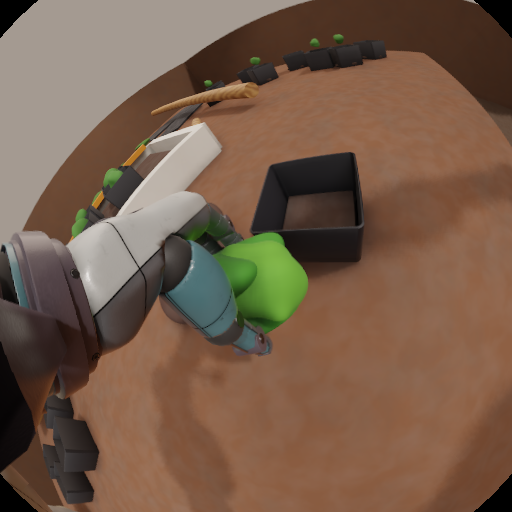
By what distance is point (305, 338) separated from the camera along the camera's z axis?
26.7 cm

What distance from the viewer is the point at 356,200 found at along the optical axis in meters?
0.327

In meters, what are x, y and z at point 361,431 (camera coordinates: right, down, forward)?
(0.135, 0.225, 0.165)

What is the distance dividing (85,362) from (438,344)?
0.332 meters

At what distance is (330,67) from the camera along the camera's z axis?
0.828 meters

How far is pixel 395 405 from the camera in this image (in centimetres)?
16.3

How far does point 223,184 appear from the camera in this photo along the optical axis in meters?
0.559

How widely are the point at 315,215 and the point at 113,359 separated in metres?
0.641

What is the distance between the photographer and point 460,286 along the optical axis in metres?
0.183

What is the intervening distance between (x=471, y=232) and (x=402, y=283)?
0.568 ft

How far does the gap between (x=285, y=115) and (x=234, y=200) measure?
1.498 feet

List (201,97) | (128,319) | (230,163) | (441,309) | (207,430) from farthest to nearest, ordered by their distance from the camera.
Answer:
(201,97)
(230,163)
(207,430)
(441,309)
(128,319)

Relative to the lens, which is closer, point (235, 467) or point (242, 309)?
point (242, 309)

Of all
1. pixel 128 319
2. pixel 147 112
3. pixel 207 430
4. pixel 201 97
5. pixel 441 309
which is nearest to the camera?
pixel 128 319

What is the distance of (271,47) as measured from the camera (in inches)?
83.01

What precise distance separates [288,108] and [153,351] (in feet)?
3.088

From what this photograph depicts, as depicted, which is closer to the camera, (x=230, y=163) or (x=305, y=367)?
(x=305, y=367)

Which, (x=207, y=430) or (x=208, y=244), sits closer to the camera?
(x=208, y=244)

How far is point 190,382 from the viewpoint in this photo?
0.307 metres

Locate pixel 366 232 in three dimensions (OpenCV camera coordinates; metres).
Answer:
(0.182, -0.039, 0.299)

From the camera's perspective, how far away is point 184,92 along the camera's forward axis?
122.40 inches

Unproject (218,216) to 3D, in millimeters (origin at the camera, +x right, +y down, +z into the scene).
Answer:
(-34, -35, 177)

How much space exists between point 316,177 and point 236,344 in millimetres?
303
